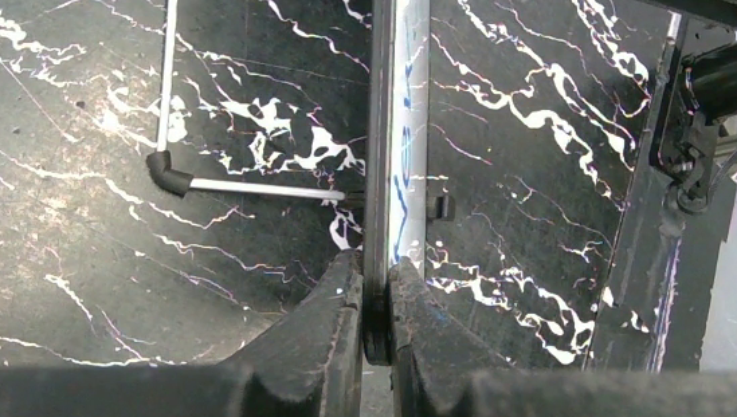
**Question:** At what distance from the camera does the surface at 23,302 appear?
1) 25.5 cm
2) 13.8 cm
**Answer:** 1) 25.5 cm

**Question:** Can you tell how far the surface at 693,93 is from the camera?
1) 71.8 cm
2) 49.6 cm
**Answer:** 2) 49.6 cm

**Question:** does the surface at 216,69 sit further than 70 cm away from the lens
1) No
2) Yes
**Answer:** 1) No

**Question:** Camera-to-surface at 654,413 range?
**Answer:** 3.2 cm

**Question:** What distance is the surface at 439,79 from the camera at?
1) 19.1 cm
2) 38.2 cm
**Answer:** 2) 38.2 cm

